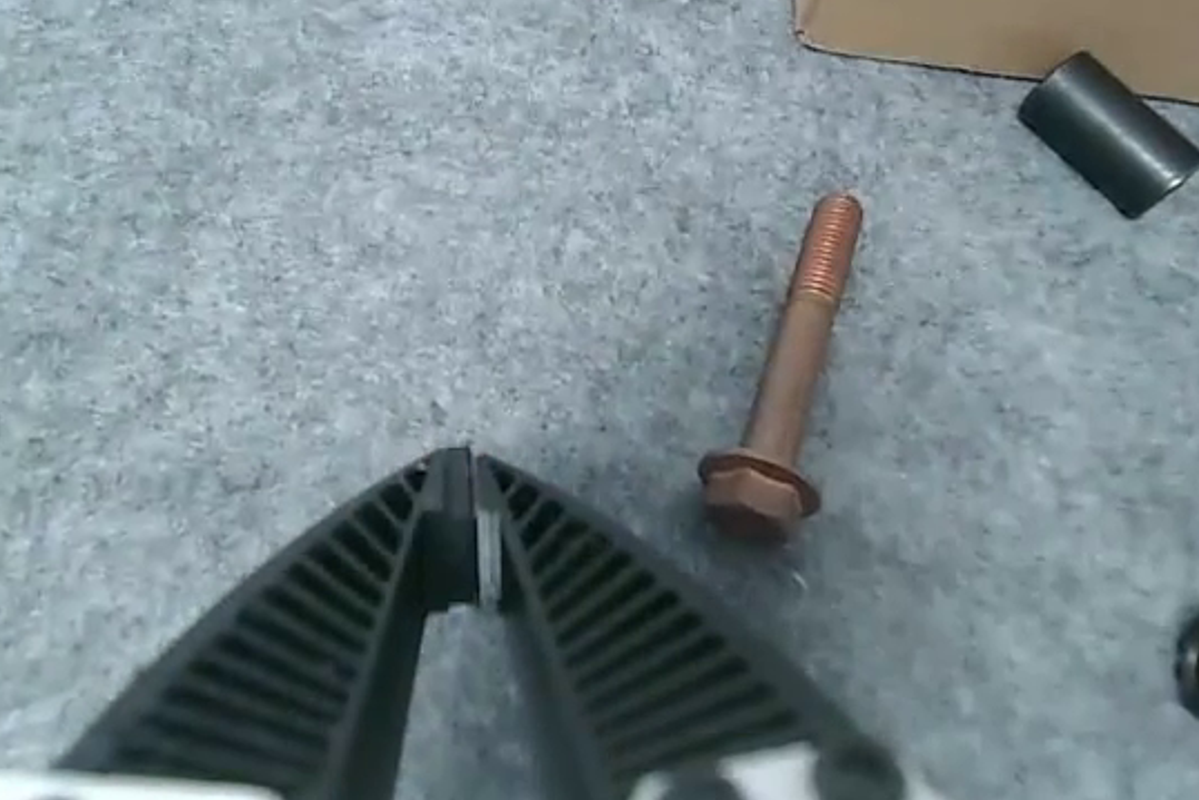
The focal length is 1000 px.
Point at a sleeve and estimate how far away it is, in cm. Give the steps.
Pixel: (1110, 134)
Edges: (1045, 77), (1171, 190)
Span in the image = √((1171 − 1045)² + (190 − 77)²) = 169 px
Physical span ≈ 3.4 cm
Distance from the camera = focal length × physical span / span in the image = 1000 × 3.4 / 169 = 20.1 cm
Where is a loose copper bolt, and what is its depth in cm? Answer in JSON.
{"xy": [787, 359], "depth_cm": 18.3}
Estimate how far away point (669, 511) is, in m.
0.18
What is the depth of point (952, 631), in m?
0.17
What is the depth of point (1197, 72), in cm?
22.7
